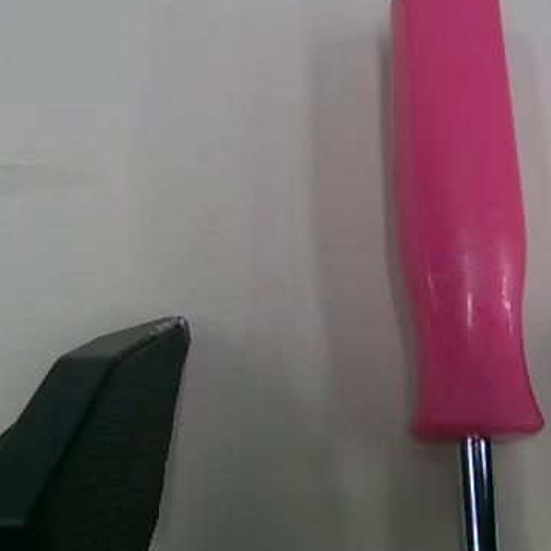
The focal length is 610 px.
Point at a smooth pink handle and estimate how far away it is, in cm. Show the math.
Location: (460, 207)
Opposite edges: (398, 207), (520, 197)
Span in the image = sqrt((520 - 398)**2 + (207 - 197)**2) = 122 px
Actual span ~ 1.9 cm
Distance from the camera = focal length * actual span / span in the image = 610 * 1.9 / 122 = 9.5 cm
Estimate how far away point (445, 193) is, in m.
0.10
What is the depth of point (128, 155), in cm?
11.4
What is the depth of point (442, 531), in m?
0.09
